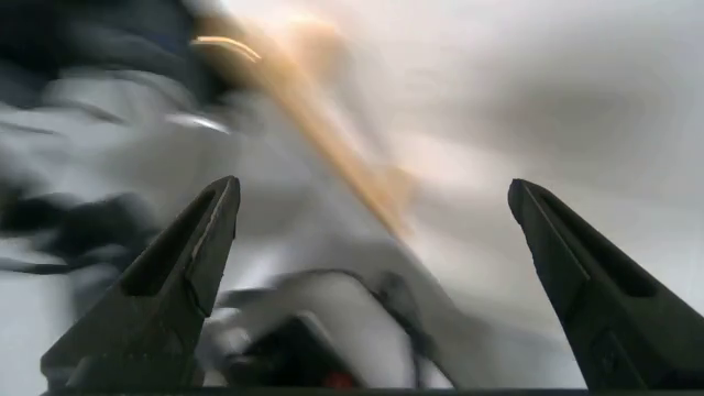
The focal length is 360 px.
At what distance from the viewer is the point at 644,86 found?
201 millimetres

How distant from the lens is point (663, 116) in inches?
8.14

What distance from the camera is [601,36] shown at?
0.198m

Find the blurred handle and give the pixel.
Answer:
(329, 121)

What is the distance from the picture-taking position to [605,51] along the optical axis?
0.664 feet

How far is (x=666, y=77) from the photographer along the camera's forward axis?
0.618 feet

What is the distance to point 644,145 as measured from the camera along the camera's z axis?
233 millimetres

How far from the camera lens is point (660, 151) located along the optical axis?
0.227m
